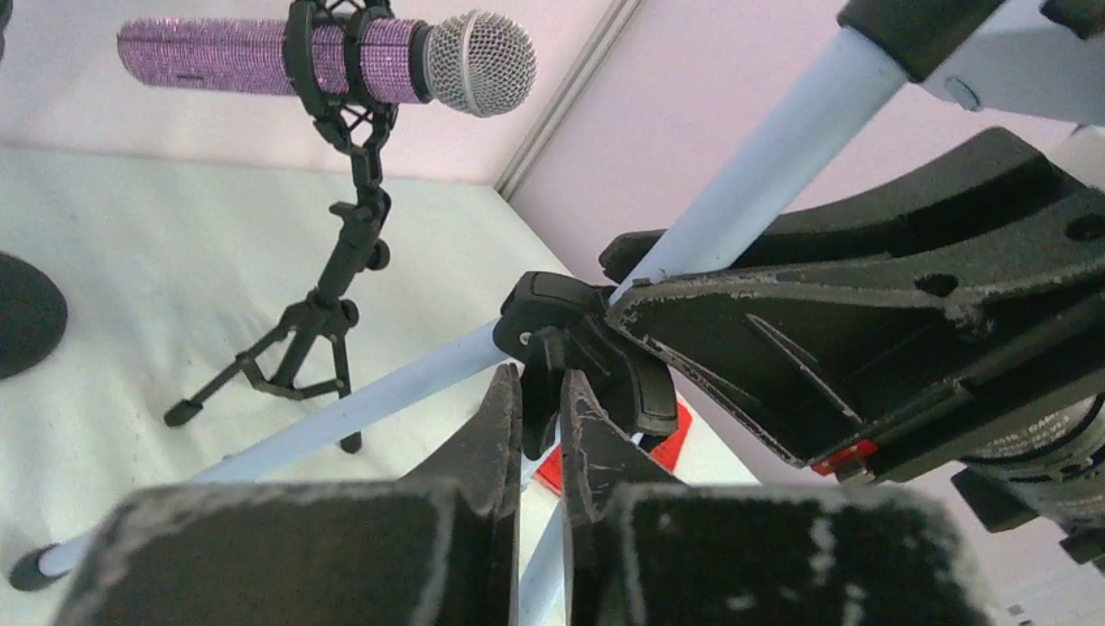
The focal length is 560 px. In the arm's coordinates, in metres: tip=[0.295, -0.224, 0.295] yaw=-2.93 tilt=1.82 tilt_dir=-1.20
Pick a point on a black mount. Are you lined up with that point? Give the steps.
Black mount: at (315, 318)
Going straight down, the gripper lands at: (549, 381)
Offset right in the image ~ -0.075 m
Offset up in the image ~ 0.193 m
Image right, in the arm's axes = (cos(yaw), sin(yaw)) = (cos(-2.93), sin(-2.93)) = (-0.978, -0.210)
Image up, in the arm's axes = (-sin(yaw), cos(yaw)) = (0.210, -0.978)
Move = offset right * image right + offset up * image up = -0.075 * (-0.978, -0.210) + 0.193 * (0.210, -0.978) = (0.114, -0.173) m
Target = tip + move = (0.295, -0.224) + (0.114, -0.173) = (0.409, -0.397) m
Distance to move = sqrt(0.114**2 + (-0.173)**2) = 0.207 m
Lined up (within 0.02 m)? 0.207 >= 0.02, so no
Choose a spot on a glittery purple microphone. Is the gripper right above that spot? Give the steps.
Glittery purple microphone: at (461, 61)
Going straight down, the gripper lands at: (549, 381)
Offset right in the image ~ -0.064 m
Offset up in the image ~ 0.172 m
Image right, in the arm's axes = (cos(yaw), sin(yaw)) = (cos(-2.93), sin(-2.93)) = (-0.978, -0.210)
Image up, in the arm's axes = (-sin(yaw), cos(yaw)) = (0.210, -0.978)
Move = offset right * image right + offset up * image up = -0.064 * (-0.978, -0.210) + 0.172 * (0.210, -0.978) = (0.099, -0.155) m
Target = tip + move = (0.295, -0.224) + (0.099, -0.155) = (0.394, -0.379) m
Distance to move = sqrt(0.099**2 + (-0.155)**2) = 0.184 m
Lined up (within 0.02 m)? 0.184 >= 0.02, so no
